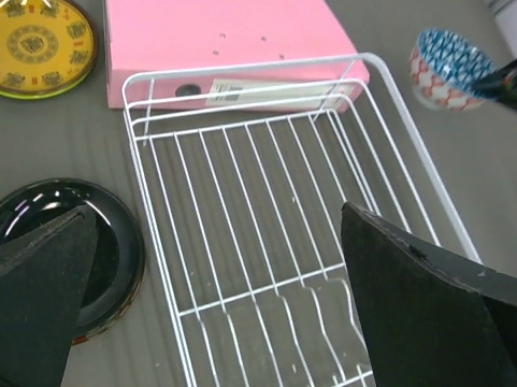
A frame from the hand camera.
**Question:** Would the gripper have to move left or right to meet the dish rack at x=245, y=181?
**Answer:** right

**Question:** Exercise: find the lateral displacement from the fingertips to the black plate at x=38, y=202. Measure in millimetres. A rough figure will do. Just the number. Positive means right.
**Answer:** -175

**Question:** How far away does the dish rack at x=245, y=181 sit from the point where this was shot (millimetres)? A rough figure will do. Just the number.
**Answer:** 503

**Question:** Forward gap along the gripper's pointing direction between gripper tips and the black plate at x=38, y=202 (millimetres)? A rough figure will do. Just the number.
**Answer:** 149

